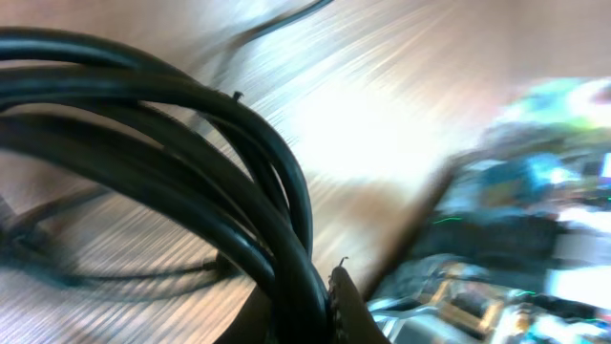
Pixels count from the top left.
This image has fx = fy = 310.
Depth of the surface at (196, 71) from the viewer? Approx. 5.9 inches.
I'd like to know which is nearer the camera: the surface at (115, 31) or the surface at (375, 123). The surface at (115, 31).
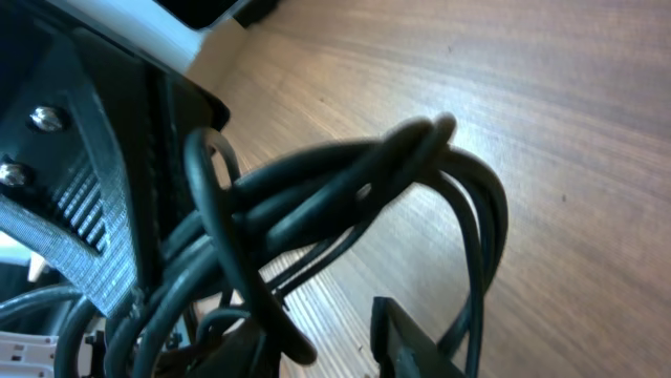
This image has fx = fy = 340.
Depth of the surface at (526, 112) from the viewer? Approx. 12.4 inches.
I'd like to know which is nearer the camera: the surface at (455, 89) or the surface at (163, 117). The surface at (163, 117).
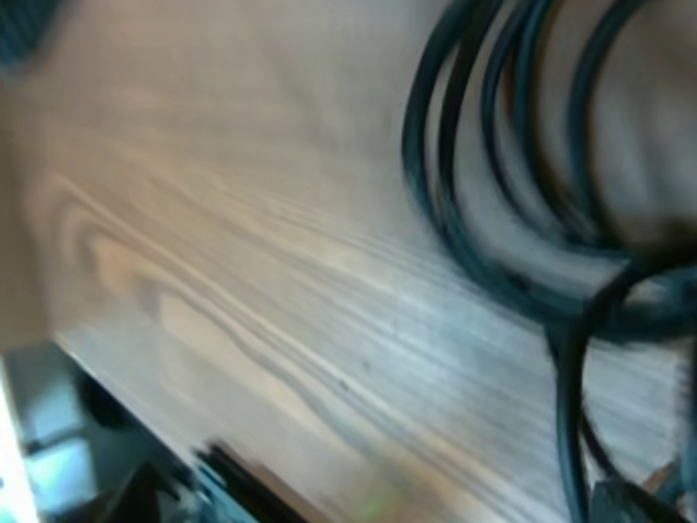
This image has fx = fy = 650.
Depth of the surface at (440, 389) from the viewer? Approx. 12.2 inches.
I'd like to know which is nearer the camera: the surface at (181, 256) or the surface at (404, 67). The surface at (404, 67).
